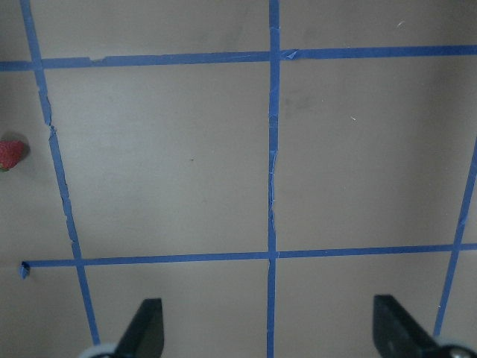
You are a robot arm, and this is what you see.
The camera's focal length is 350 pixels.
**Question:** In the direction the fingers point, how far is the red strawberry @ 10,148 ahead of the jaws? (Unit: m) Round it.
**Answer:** 0.21m

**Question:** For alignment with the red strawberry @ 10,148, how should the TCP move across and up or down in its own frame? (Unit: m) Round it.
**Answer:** 0.25m to the left; 0.07m up

